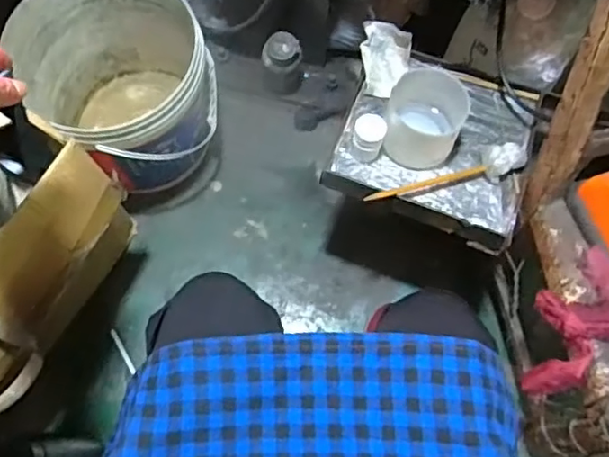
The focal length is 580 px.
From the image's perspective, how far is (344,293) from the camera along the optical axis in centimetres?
94.2

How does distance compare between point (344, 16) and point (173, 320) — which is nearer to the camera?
point (173, 320)

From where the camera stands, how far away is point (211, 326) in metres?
0.472

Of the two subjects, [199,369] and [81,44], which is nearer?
[199,369]

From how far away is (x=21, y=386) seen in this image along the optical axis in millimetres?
657

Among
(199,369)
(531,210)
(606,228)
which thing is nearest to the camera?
(199,369)

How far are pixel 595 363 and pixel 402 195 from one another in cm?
26.6

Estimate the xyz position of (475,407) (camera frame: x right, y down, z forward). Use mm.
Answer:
(116, 120, 411)

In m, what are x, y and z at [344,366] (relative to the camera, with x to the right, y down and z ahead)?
(0.029, 0.096, 0.425)

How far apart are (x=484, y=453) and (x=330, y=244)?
585mm

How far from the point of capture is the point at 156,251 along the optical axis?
95.1cm

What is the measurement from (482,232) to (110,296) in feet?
1.902

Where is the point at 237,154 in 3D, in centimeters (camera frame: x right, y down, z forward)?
(-11.9, -13.4, 102.8)

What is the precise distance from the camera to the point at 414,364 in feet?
1.384

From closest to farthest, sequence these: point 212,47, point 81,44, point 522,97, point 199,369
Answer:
point 199,369 < point 522,97 < point 81,44 < point 212,47

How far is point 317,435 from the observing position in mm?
418

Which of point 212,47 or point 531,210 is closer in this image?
point 531,210

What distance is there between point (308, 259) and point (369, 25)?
39.2cm

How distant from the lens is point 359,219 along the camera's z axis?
957 mm

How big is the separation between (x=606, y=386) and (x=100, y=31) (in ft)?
2.799

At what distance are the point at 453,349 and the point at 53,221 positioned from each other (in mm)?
436

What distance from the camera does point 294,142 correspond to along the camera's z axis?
1023 mm

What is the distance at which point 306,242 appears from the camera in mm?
968
